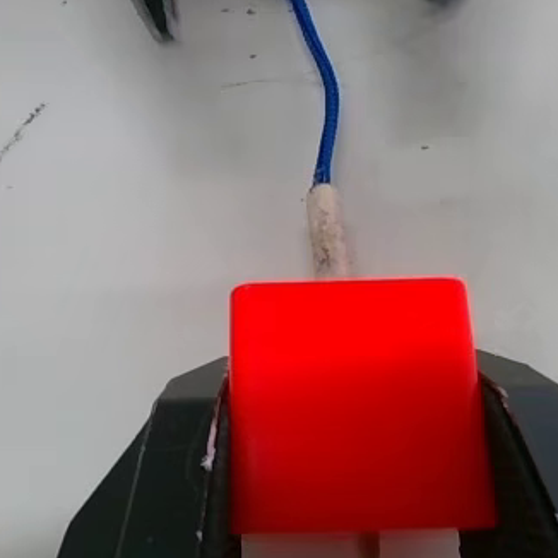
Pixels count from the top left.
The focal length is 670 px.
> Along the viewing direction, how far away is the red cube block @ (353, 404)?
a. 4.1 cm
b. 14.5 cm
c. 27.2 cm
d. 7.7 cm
d.
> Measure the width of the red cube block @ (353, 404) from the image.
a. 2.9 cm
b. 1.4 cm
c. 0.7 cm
a.
